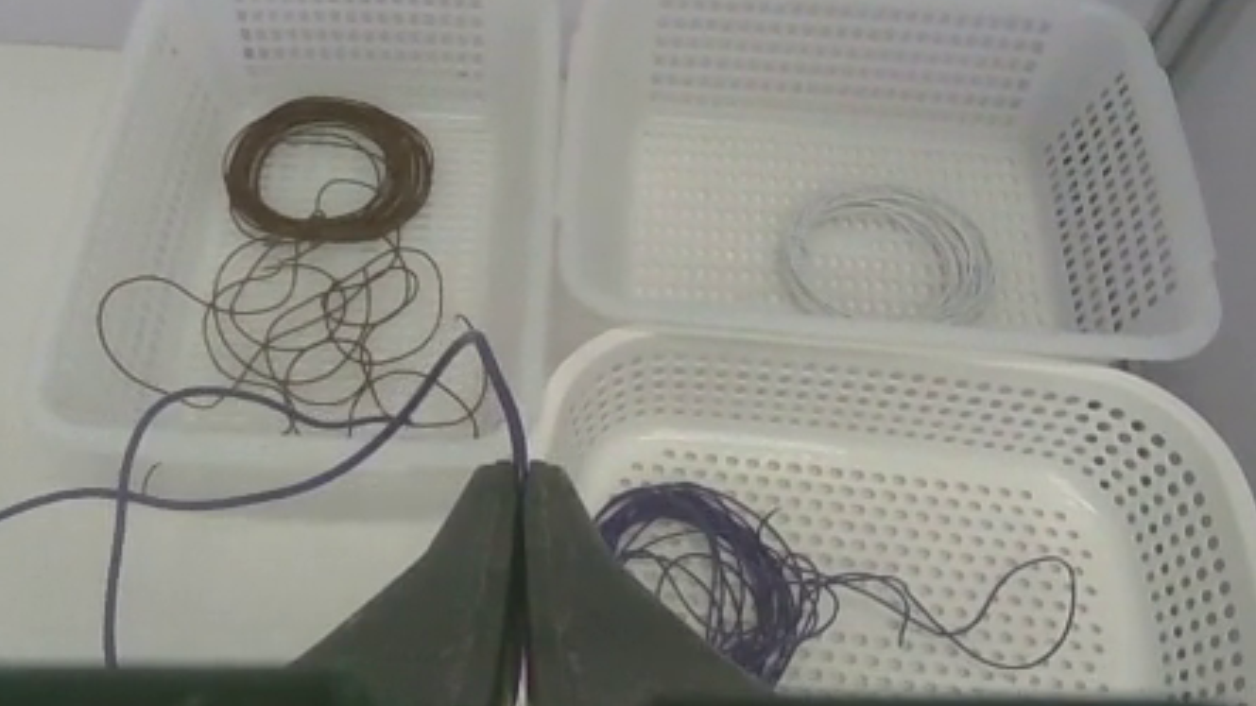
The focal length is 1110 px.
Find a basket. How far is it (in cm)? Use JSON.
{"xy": [730, 97], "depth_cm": 76.8}
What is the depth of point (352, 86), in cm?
77.4
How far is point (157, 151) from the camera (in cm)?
68.5
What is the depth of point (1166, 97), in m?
0.65
